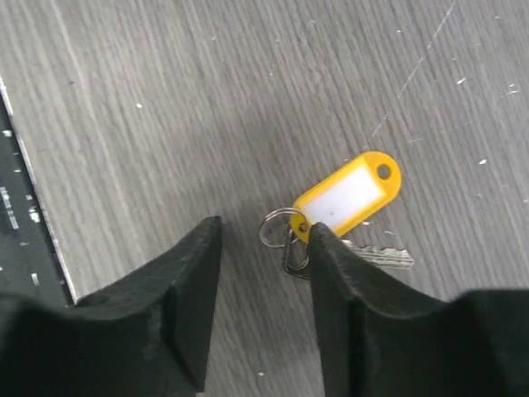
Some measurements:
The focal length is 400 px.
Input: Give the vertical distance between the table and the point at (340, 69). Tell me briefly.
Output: It's 0 millimeters up.
